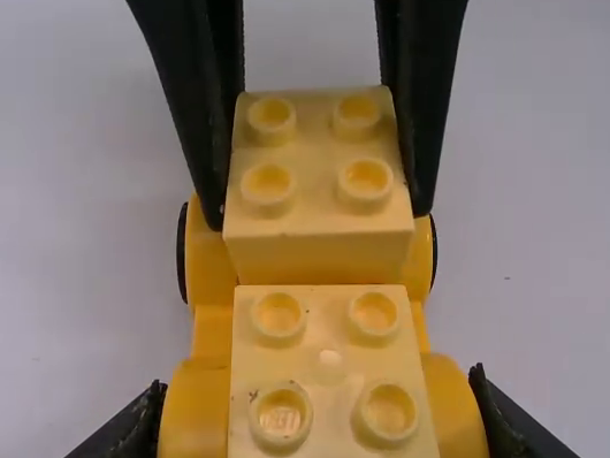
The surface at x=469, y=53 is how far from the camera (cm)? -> 20.1
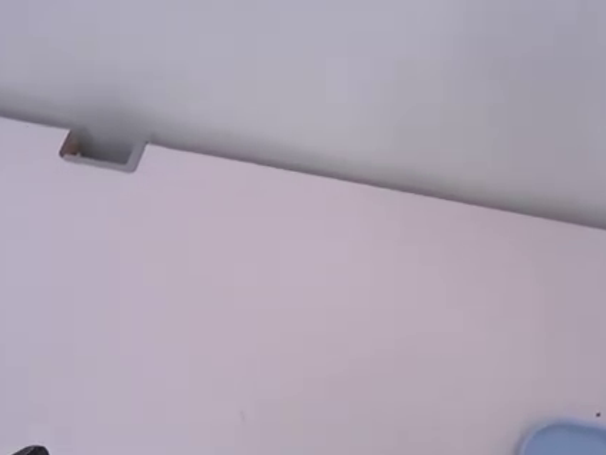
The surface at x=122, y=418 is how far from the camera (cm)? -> 36.1
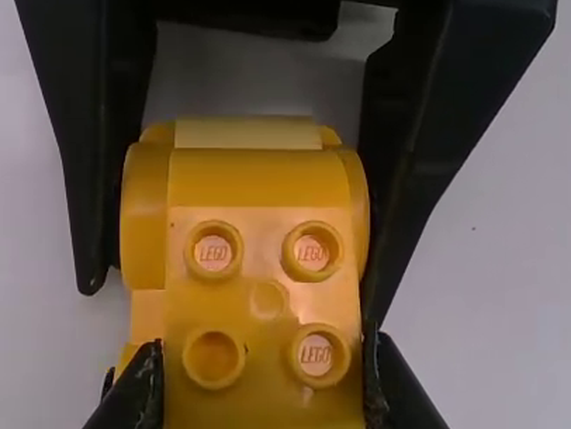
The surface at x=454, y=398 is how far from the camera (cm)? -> 14.9
